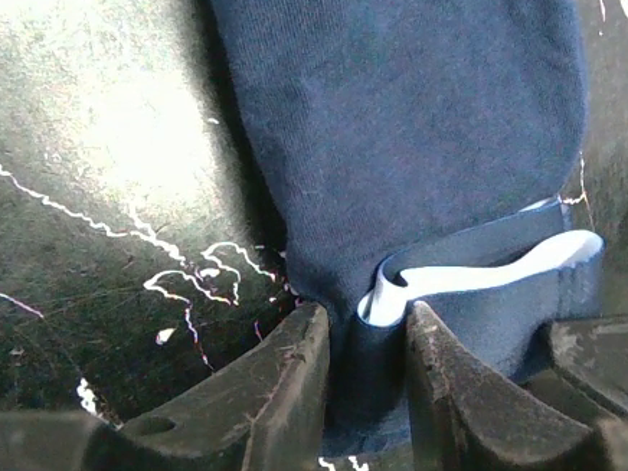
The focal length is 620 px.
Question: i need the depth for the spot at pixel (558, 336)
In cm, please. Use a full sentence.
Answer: The range from the camera to the spot at pixel (558, 336) is 15.5 cm.

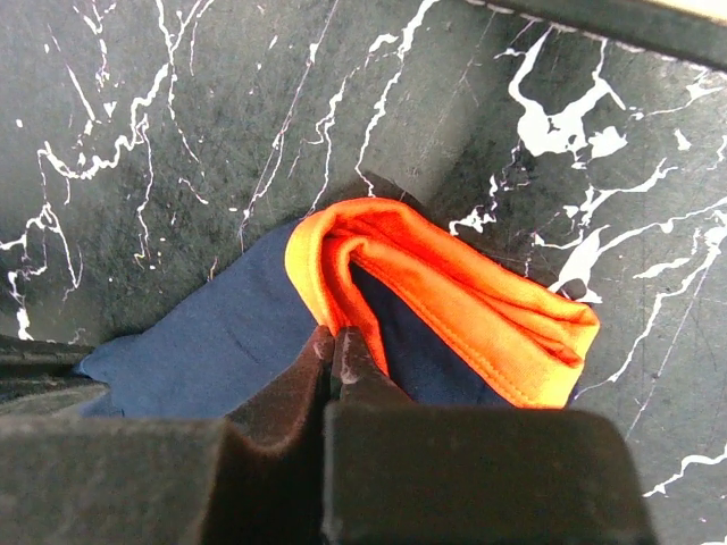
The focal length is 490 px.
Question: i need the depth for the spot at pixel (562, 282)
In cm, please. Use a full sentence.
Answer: The range from the camera to the spot at pixel (562, 282) is 13.7 cm.

